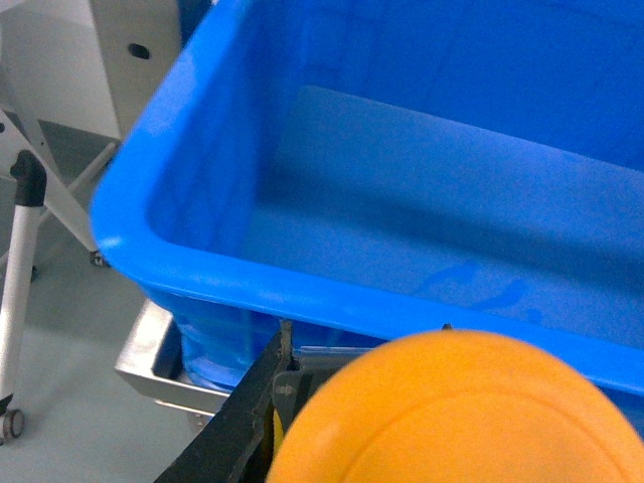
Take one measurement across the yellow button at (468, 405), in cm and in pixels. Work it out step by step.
True size ≈ 4.7 cm
Edges: (305, 405), (614, 405)
Size in the image = 614 - 305 = 309 px
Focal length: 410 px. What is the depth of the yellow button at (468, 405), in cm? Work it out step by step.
Depth = focal length × true size / size in the image = 410 × 4.7 / 309 = 6.2 cm
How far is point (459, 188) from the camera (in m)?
0.376
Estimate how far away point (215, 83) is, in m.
0.169
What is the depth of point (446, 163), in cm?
38.7
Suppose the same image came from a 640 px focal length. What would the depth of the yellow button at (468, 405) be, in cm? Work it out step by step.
Depth = focal length × true size / size in the image = 640 × 4.7 / 309 = 9.7 cm
